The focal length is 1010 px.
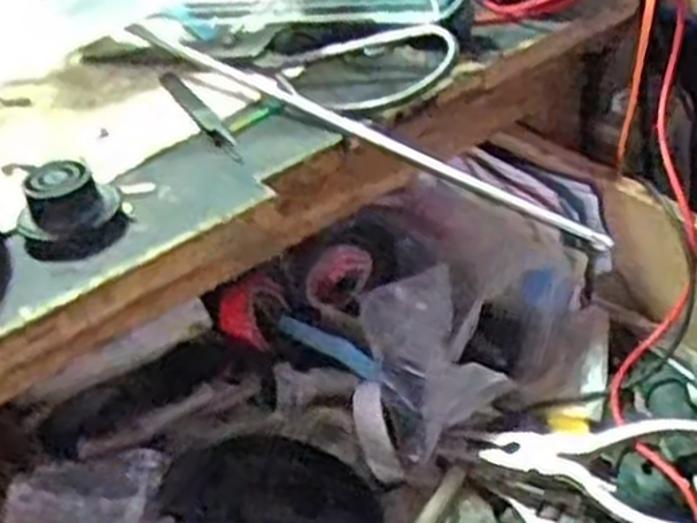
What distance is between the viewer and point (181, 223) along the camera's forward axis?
41.9 cm

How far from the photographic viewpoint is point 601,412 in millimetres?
520

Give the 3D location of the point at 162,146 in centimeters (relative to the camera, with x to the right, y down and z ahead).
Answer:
(-8.3, -5.2, 47.3)

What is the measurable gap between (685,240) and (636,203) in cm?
3.6

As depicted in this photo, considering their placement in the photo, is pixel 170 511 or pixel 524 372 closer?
pixel 170 511

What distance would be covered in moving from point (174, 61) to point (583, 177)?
0.23 m

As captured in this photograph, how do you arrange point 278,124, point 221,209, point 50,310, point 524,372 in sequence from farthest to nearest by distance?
point 524,372, point 278,124, point 221,209, point 50,310

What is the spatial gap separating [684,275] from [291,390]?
221mm

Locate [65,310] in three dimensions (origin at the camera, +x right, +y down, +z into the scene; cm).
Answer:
(-10.4, 1.8, 38.7)

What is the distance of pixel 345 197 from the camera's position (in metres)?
0.51

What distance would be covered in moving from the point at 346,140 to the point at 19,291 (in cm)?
15.4

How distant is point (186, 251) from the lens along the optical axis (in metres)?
0.41

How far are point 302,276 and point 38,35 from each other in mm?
185

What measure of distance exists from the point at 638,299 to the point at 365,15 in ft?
0.75

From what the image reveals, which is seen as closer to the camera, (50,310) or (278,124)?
(50,310)

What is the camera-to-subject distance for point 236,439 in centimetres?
48.7

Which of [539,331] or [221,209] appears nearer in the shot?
[221,209]

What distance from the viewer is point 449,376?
0.51 m

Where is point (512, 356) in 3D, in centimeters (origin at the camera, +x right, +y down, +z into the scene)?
(9.2, 5.3, 55.7)

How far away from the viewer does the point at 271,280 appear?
0.58 meters

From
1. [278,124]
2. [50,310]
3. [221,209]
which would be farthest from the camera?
[278,124]

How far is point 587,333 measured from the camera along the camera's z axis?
1.838 feet

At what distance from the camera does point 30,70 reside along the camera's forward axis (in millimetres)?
540
